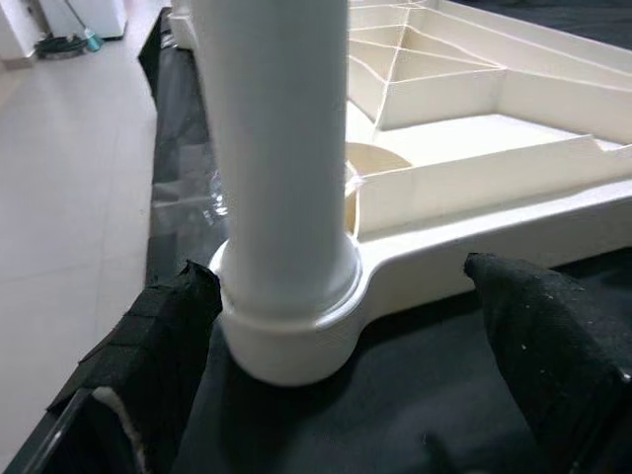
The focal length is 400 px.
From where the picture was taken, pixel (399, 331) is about 0.15 m away.
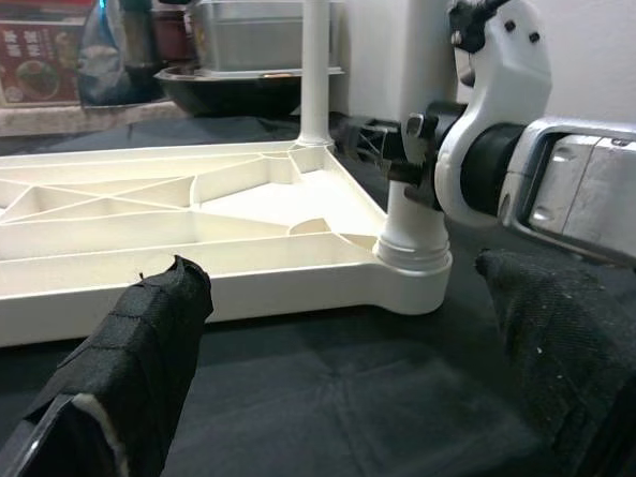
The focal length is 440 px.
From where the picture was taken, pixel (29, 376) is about 0.25 m away.
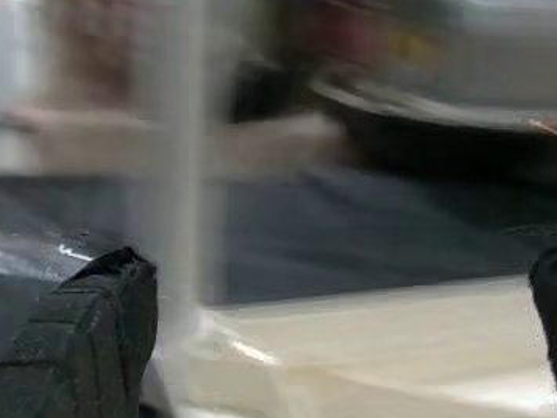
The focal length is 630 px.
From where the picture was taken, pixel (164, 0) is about 0.26 m away.
